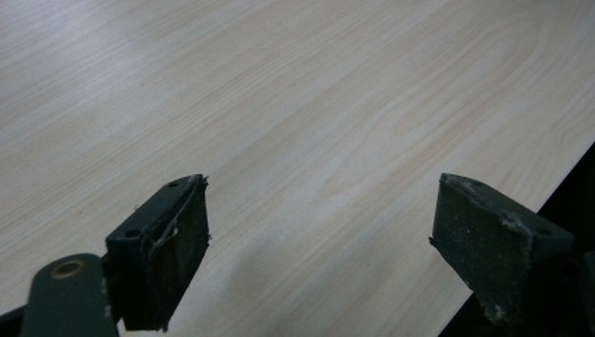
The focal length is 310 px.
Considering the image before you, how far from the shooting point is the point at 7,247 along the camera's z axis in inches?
5.10

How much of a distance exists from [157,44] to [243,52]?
0.055 meters

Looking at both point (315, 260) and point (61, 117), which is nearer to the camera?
point (315, 260)

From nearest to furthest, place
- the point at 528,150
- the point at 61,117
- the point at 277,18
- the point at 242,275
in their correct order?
the point at 242,275, the point at 528,150, the point at 61,117, the point at 277,18

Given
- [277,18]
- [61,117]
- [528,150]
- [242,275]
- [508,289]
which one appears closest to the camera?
[508,289]

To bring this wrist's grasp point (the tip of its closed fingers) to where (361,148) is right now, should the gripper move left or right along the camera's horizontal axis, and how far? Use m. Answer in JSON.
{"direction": "right", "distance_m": 0.021}

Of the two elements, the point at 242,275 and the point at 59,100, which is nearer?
the point at 242,275

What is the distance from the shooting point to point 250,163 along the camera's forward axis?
0.144 metres

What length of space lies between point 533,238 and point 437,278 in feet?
0.224

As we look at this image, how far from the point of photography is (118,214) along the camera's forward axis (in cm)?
13.5

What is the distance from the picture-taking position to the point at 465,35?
0.178 metres

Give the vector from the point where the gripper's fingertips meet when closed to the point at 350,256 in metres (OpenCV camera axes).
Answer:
(0.011, 0.028, 0.009)

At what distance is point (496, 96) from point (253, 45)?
13.6 centimetres

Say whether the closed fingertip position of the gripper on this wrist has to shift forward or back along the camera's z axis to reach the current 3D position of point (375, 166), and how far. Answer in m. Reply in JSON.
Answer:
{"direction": "forward", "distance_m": 0.027}

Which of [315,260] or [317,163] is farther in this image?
[317,163]

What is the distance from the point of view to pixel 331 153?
0.475 ft

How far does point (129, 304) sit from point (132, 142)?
0.107 meters

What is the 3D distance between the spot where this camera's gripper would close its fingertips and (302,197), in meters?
0.023

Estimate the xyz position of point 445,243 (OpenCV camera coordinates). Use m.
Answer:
(0.041, 0.021, 0.084)

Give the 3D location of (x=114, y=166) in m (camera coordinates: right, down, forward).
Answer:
(-0.088, -0.001, 0.146)

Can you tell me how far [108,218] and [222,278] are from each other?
0.195 ft

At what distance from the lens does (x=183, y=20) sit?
19.5cm

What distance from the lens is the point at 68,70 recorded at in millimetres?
178

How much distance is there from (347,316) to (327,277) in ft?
0.051

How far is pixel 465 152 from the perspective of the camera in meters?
0.142

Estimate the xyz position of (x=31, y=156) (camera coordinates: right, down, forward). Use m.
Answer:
(-0.133, -0.006, 0.151)

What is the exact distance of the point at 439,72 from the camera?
16.6 cm
